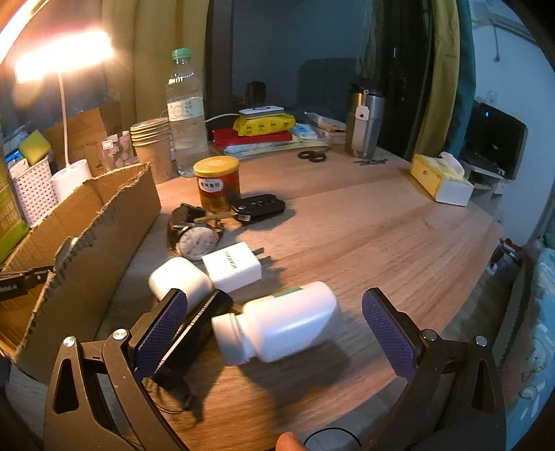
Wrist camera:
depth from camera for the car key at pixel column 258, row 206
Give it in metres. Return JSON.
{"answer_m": 0.245}
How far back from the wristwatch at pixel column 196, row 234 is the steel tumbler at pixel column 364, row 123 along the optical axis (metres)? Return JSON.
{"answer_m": 0.196}
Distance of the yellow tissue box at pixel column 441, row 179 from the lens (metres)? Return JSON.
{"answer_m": 0.277}
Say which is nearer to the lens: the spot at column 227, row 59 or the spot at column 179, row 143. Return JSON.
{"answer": "spot at column 179, row 143"}
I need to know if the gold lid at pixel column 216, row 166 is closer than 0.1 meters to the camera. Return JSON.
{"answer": false}
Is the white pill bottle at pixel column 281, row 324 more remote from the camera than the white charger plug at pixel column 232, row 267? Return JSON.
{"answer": false}
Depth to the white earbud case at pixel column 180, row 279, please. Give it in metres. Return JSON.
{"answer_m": 0.155}
